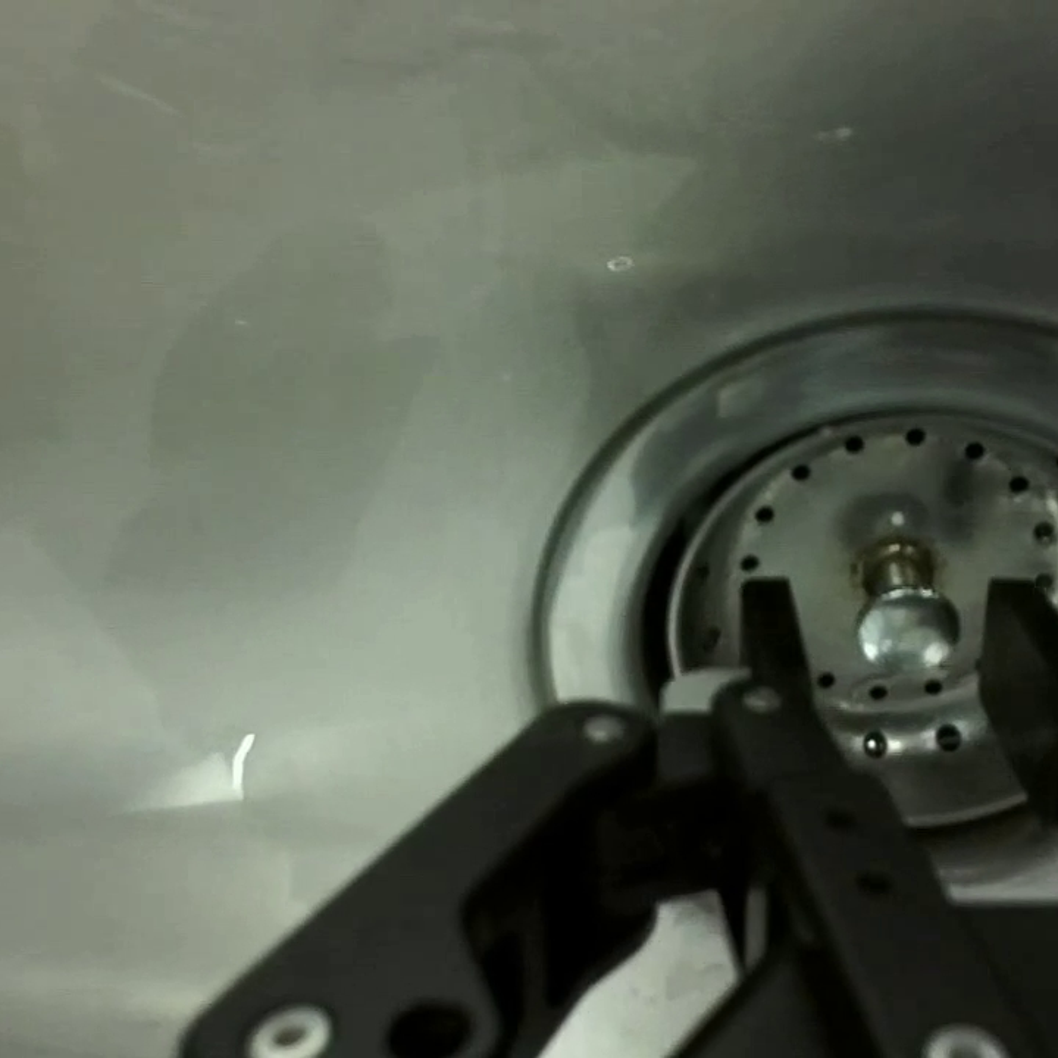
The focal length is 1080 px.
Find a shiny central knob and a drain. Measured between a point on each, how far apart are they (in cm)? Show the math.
Shiny central knob: at (907, 622), depth ≈ 16.5 cm
Drain: at (900, 509), depth ≈ 15.8 cm
Gap across the image ≈ 1.7 cm
Depth gap = 16.5 - 15.8 = 0.7 cm
Straight-line distance = √(gap across the image² + depth gap²) = √(1.7² + 0.7²) = 1.8 cm
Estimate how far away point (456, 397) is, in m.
0.150
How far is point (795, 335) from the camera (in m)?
0.143
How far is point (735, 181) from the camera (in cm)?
13.3
